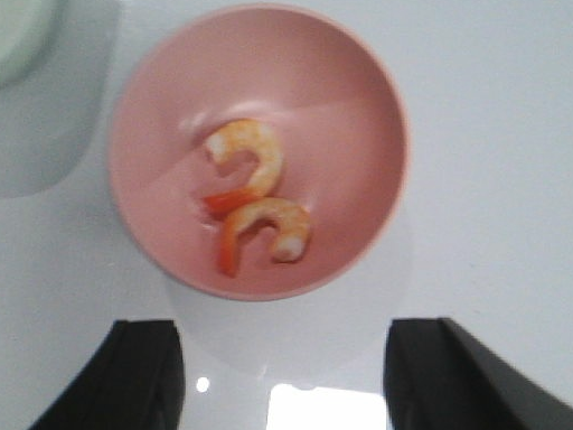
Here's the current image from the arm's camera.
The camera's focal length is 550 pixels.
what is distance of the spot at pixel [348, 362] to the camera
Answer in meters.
~0.298m
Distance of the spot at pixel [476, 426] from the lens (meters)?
~0.084m
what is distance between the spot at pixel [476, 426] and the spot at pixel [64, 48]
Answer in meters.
~0.301m
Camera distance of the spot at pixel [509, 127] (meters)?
~0.326m
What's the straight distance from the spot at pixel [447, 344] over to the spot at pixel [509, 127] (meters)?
~0.258m
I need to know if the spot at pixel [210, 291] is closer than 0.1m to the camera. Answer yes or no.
no
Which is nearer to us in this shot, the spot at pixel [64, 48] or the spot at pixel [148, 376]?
the spot at pixel [148, 376]
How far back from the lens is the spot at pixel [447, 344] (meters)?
~0.101m
